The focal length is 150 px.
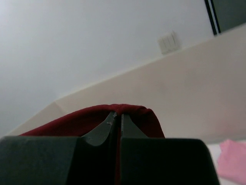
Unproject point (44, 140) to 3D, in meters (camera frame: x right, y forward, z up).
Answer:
(-0.019, 0.034, -0.011)

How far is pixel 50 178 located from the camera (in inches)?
1.12

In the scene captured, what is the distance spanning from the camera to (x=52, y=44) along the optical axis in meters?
0.88

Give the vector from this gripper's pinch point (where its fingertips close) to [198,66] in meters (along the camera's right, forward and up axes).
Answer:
(0.330, 0.522, 0.132)

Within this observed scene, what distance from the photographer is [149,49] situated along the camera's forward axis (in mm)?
759

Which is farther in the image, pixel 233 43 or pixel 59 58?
pixel 59 58

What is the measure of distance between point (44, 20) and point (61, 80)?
0.36 meters

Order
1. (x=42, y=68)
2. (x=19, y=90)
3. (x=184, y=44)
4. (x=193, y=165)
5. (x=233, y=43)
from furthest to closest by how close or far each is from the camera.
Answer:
(x=19, y=90) → (x=42, y=68) → (x=184, y=44) → (x=233, y=43) → (x=193, y=165)

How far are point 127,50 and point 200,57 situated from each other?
35.2 centimetres

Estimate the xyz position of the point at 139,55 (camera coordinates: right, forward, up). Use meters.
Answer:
(0.067, 0.785, 0.187)

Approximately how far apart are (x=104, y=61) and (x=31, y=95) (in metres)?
0.66

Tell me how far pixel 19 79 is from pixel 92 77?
58.7 cm

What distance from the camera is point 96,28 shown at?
778mm

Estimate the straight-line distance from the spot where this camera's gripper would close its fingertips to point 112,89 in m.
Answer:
0.71

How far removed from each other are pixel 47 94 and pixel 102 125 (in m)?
1.11

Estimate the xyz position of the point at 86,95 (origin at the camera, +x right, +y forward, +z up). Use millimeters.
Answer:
(-246, 924, -24)

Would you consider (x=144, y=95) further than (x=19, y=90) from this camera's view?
No

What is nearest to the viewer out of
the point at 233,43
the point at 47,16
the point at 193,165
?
the point at 193,165

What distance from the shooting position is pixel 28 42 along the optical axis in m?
0.91

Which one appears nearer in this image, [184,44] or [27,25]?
[184,44]

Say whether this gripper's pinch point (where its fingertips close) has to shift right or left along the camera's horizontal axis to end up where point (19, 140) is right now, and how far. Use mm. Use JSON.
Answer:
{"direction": "left", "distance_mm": 19}

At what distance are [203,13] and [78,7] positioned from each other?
58.4cm

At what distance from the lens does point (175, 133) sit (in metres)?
0.90

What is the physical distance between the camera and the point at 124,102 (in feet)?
2.88

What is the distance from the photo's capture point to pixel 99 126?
0.10 m

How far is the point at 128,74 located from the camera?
2.555 feet

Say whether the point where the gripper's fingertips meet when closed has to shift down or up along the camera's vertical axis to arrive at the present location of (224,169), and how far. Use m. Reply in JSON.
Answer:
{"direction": "down", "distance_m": 0.312}
